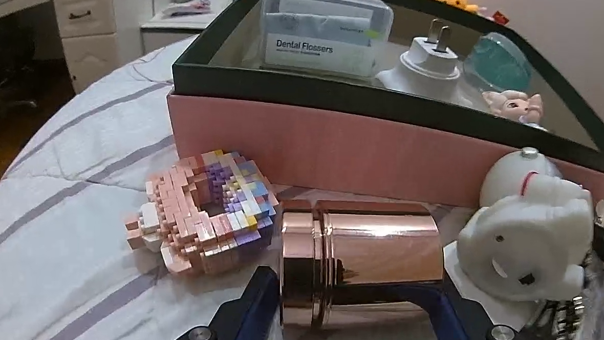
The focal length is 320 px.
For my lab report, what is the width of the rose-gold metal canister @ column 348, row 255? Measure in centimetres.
5.3cm or so.

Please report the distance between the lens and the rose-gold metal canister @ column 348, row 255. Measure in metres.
About 0.096m.

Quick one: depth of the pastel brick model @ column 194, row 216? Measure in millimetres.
Looks like 105mm.

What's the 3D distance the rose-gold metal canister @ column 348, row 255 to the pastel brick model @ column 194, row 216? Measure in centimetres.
About 5.8cm.

